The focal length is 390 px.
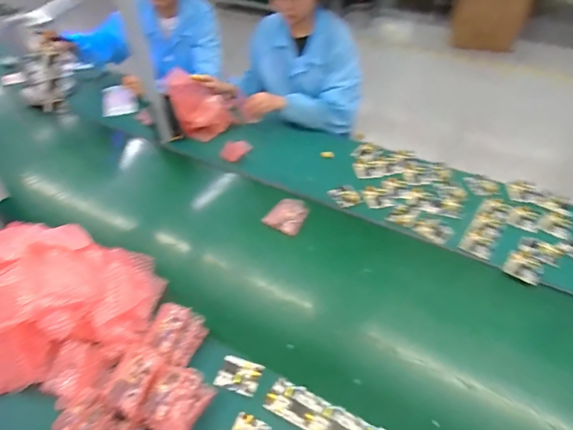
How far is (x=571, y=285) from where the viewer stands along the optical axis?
918 millimetres

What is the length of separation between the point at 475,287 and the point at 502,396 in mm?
247

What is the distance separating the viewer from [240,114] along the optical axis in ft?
4.534

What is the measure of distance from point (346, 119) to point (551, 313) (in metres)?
0.867

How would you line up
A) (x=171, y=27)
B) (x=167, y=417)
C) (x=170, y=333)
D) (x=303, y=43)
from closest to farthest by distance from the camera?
(x=167, y=417) → (x=170, y=333) → (x=303, y=43) → (x=171, y=27)

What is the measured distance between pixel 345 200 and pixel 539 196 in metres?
0.572

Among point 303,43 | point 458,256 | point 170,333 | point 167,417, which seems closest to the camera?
point 167,417

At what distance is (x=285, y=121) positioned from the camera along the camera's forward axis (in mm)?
1416

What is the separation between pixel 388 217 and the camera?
108.5 cm

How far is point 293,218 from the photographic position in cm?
108.6

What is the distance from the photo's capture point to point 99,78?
1.755 m

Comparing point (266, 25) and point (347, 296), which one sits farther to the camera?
point (266, 25)

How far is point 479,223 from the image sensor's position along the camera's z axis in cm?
105.7

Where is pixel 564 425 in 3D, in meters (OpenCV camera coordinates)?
(0.580, 0.440, 0.807)

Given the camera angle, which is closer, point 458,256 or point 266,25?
point 458,256

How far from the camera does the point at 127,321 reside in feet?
2.761

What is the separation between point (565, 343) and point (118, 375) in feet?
3.061

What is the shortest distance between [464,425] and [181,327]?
68.3 centimetres

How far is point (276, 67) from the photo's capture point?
1.539 metres

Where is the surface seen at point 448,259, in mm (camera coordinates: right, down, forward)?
(393, 108, 939)

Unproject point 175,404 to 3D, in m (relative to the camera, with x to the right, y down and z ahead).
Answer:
(-0.192, 0.330, 0.671)

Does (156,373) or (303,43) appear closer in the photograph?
(156,373)

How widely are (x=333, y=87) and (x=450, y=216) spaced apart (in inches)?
24.59
